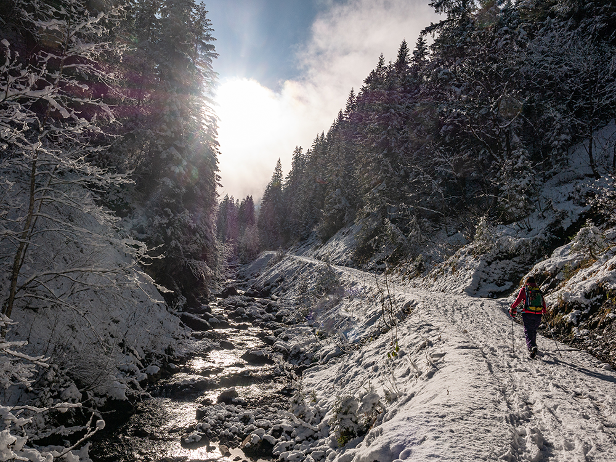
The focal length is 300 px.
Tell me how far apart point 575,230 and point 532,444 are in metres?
12.0

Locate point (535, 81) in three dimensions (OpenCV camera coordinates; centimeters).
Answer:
(1477, -969, 1970)

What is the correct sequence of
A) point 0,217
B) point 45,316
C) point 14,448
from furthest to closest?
point 45,316 → point 0,217 → point 14,448

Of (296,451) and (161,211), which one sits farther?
(161,211)

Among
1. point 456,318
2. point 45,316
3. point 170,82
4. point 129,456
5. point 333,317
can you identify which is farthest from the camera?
point 170,82

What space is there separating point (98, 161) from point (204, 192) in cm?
622

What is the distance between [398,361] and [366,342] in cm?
253

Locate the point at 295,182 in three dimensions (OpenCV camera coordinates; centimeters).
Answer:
(-286, -1097, 6888)

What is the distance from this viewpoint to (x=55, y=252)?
8844 mm

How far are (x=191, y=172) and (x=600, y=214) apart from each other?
19271 millimetres

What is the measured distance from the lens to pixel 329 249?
34719 mm

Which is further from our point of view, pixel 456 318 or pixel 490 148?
pixel 490 148

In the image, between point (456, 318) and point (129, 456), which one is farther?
point (456, 318)

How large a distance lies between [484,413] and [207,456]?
584 centimetres

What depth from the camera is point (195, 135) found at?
60.5 ft

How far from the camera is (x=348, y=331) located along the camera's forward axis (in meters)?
12.1

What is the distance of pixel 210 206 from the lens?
20.5m

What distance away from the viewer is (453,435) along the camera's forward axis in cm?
414

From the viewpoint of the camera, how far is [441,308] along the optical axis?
1075cm

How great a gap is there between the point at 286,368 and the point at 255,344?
3.31 metres

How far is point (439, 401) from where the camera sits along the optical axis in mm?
5059

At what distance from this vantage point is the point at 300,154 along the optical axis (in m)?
72.8

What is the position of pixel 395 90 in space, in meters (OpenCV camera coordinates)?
(7.50, -12.11, 26.12)
